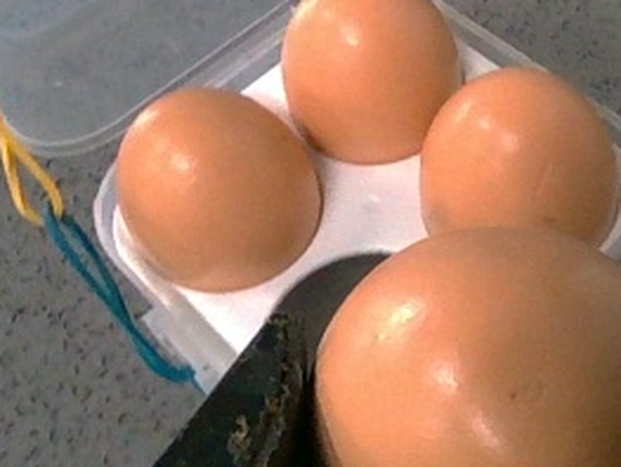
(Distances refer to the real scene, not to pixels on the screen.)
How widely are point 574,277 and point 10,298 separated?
0.194m

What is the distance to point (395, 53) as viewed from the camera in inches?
8.08

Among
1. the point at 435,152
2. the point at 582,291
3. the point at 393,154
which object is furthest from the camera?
the point at 393,154

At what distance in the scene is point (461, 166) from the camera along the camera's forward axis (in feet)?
0.616

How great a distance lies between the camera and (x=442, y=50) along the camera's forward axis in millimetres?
211

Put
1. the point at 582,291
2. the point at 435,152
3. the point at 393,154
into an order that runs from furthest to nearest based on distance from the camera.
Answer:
the point at 393,154, the point at 435,152, the point at 582,291

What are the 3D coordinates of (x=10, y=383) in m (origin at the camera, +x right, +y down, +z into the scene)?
(-0.072, 0.036, 0.241)

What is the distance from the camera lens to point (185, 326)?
0.199m

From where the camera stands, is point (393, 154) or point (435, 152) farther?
point (393, 154)

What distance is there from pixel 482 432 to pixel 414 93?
0.440 ft

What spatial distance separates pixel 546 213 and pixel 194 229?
7.1 centimetres

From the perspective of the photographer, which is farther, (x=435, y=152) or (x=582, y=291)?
(x=435, y=152)

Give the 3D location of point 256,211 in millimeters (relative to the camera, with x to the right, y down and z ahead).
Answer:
(-11, -5, 199)

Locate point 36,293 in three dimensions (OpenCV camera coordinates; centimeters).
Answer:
(-7.0, 1.5, 25.4)

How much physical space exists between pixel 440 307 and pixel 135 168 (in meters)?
0.123

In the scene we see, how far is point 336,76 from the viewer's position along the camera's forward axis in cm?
20.8

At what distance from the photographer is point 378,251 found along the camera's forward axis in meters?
0.211

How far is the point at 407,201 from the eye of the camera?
8.44 inches

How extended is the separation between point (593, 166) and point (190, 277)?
0.087m

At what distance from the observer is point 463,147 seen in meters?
0.187

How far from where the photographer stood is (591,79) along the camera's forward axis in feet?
0.862
